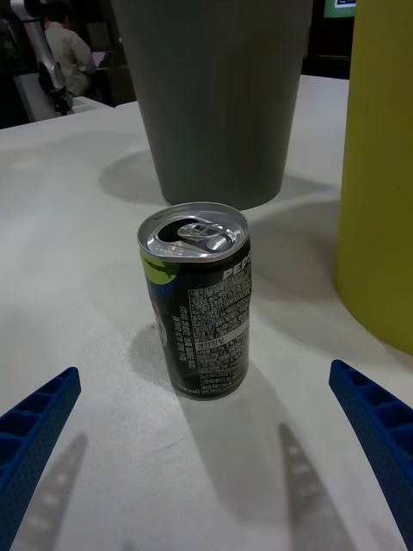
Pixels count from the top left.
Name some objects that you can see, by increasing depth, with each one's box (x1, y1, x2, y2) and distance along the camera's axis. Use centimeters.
black soda can: [138, 202, 251, 399]; 13.9 cm
yellow cylindrical container: [336, 0, 413, 354]; 21.1 cm

